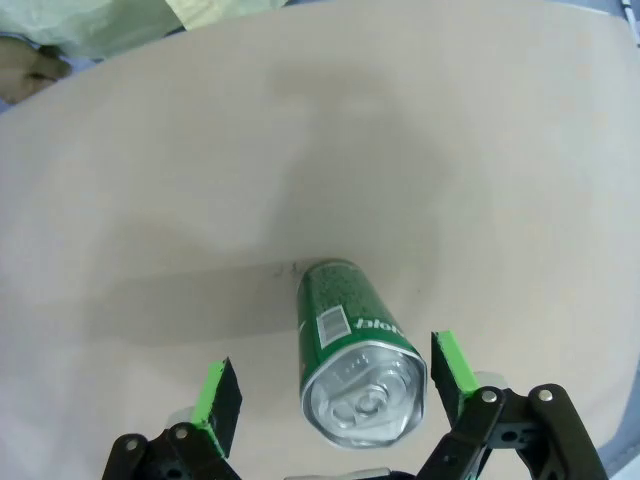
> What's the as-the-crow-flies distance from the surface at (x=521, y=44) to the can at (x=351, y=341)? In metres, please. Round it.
0.27 m
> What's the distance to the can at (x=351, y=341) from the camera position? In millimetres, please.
116 mm
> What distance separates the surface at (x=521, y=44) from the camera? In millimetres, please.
222 mm
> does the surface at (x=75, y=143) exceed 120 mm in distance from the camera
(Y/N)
Y
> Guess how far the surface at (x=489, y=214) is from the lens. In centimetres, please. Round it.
27 cm
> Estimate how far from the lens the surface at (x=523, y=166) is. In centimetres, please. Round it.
26 cm
